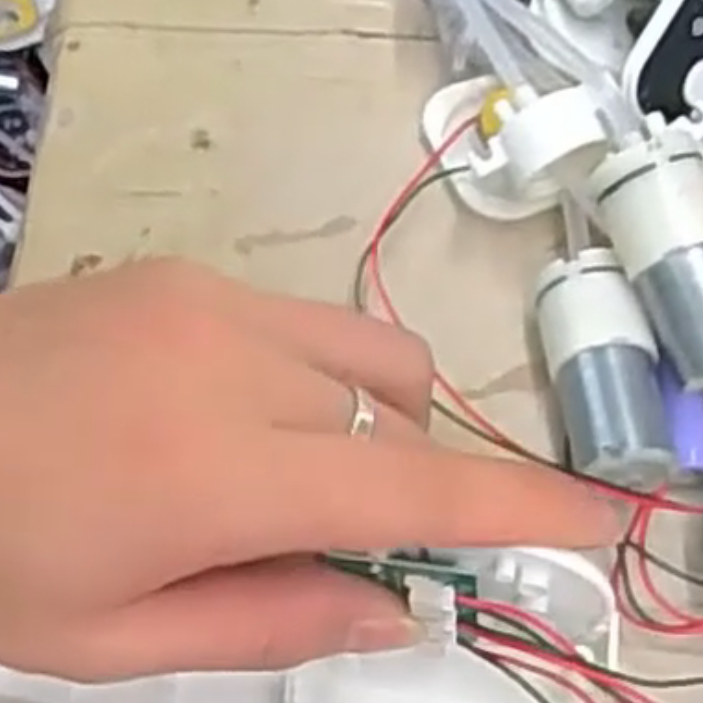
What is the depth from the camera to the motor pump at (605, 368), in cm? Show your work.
Edges: (582, 251), (639, 488)
Physical size across the view ≈ 6.0 cm
Size in pixels = √((639 - 582)² + (488 - 251)²) = 244 px
Focal length ≈ 1240 px
Depth = focal length × physical size / size in pixels = 1240 × 6.0 / 244 = 30.5 cm
